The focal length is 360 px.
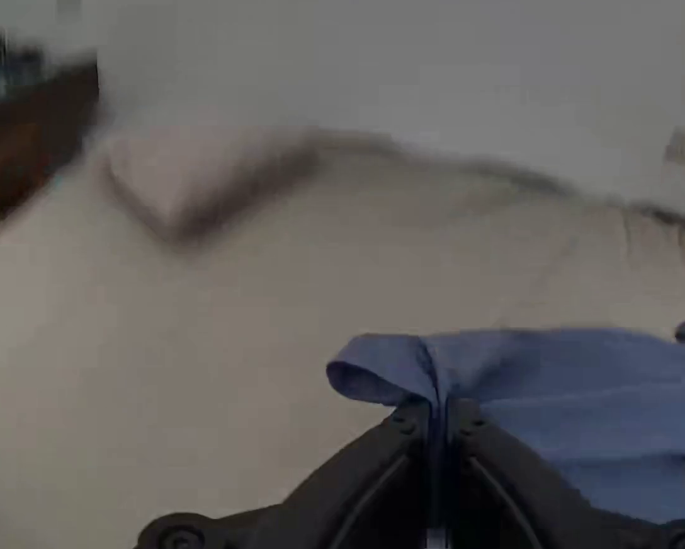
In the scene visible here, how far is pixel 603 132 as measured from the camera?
29.98 inches

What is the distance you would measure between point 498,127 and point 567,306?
601 millimetres

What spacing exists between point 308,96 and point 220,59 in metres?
0.306

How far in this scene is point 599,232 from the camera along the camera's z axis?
649 millimetres

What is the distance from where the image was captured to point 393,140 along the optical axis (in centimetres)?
91.9

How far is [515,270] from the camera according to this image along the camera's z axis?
53.4 centimetres

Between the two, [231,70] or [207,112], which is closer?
[207,112]

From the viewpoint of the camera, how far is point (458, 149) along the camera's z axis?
92.5 centimetres

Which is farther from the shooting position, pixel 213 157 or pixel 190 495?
pixel 213 157

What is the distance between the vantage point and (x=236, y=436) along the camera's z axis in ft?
1.075

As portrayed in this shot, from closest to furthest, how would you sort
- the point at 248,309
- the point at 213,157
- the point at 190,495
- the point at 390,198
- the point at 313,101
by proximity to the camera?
the point at 190,495 < the point at 248,309 < the point at 213,157 < the point at 390,198 < the point at 313,101

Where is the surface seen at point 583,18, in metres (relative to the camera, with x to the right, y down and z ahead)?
(0.555, -0.645, 0.586)

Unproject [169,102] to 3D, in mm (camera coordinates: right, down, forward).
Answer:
(-399, -354, 682)

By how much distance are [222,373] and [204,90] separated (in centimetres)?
94.4

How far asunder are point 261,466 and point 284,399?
7.7 centimetres

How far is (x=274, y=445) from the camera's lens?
12.72 inches

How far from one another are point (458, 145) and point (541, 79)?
298 mm

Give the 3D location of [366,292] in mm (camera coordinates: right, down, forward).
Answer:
(32, 24, 486)

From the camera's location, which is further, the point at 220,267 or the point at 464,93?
the point at 464,93

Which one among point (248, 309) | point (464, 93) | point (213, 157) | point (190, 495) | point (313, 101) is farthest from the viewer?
point (313, 101)

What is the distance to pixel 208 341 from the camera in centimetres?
41.2

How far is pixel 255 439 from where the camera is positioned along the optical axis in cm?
32.7

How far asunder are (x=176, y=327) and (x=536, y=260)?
566 millimetres
